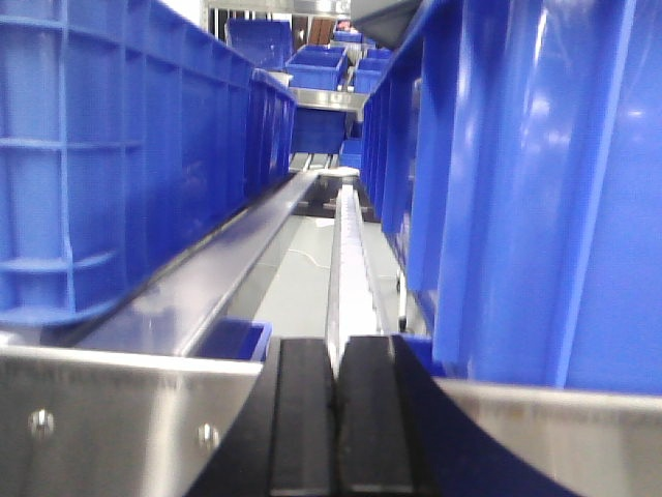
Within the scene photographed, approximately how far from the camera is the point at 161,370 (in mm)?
198

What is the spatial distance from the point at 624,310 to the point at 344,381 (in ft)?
0.465

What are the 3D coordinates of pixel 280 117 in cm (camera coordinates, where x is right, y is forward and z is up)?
(-7.9, 82.3, 18.5)

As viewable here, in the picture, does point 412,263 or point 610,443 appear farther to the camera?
point 412,263

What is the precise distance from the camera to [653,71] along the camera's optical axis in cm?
14.7

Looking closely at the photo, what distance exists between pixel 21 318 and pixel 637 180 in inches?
10.12

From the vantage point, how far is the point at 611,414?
0.193m

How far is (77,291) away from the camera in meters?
0.238

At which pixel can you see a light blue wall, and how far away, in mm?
(539, 186), 182 mm

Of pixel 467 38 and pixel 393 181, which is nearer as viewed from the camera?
pixel 467 38

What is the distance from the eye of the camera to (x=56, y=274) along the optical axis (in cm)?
23.3

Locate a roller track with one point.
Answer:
(351, 259)

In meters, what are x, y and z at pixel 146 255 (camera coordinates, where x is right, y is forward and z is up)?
(-0.109, 0.302, -0.014)

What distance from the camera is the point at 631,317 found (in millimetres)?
190

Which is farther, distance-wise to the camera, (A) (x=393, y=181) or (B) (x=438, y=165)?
(A) (x=393, y=181)

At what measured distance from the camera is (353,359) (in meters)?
0.101

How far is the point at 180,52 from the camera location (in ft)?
1.088

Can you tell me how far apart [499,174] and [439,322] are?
0.234ft

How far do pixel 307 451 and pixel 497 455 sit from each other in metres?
0.027
